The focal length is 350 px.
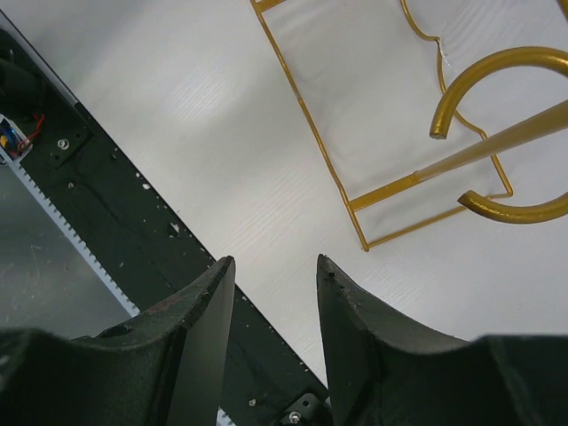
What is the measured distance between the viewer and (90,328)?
0.44 metres

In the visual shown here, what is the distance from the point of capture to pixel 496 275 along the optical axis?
37.8 centimetres

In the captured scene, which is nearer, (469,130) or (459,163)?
(459,163)

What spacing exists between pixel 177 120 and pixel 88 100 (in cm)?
12.5

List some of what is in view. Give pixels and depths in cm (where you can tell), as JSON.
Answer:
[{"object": "rack", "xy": [506, 57]}, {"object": "table", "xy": [222, 134], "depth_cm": 41.9}]

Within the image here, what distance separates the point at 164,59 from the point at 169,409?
1.474 ft

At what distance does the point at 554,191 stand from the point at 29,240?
2.075ft

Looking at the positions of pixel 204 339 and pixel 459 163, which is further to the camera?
pixel 459 163

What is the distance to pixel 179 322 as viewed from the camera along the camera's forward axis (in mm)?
78

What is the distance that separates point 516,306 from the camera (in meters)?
0.38

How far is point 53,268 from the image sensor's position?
1.468ft

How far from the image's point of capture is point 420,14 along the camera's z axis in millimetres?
386

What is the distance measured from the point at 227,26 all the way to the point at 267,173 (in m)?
0.19

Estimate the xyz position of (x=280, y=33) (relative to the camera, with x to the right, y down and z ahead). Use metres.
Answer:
(-0.005, -0.216, 0.408)

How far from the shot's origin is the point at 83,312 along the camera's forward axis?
44.2 cm

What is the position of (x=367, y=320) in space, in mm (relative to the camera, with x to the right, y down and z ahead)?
(20, 25, 81)

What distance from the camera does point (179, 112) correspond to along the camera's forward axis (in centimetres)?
42.6

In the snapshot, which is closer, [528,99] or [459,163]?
[459,163]
